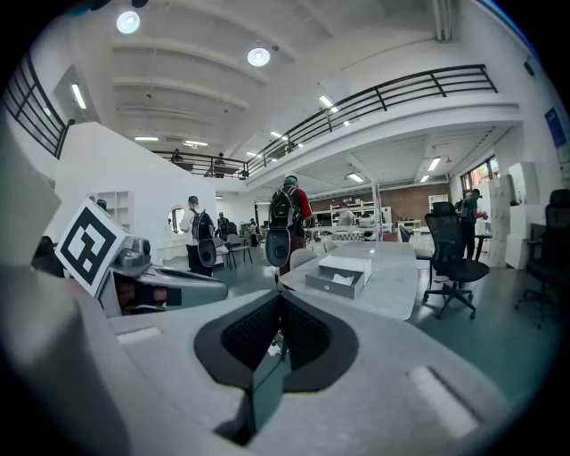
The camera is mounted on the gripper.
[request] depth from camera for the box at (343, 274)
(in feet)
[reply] Around 2 ft.
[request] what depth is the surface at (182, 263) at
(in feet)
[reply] Around 7 ft.
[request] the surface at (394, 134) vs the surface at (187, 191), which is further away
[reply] The surface at (187, 191).
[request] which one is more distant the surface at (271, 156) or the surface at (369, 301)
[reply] The surface at (271, 156).
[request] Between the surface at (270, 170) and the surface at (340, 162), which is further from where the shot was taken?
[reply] The surface at (270, 170).
